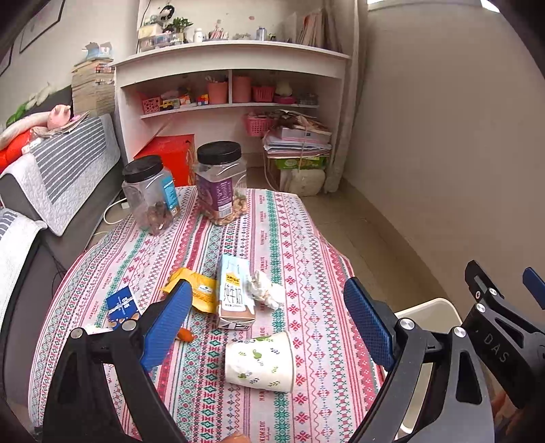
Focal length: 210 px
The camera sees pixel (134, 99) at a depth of six hundred ninety-eight millimetres.
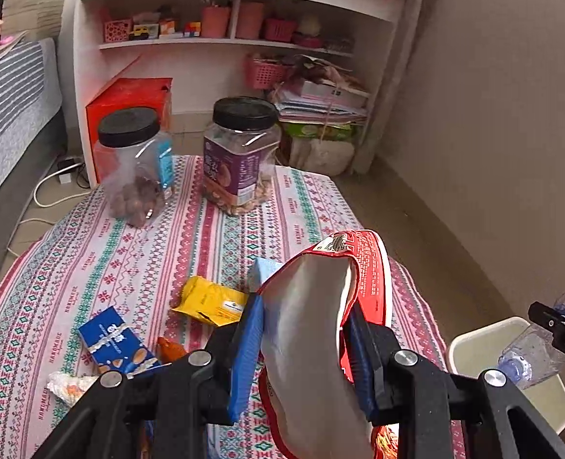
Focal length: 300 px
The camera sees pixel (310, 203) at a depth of five hundred nine millimetres.
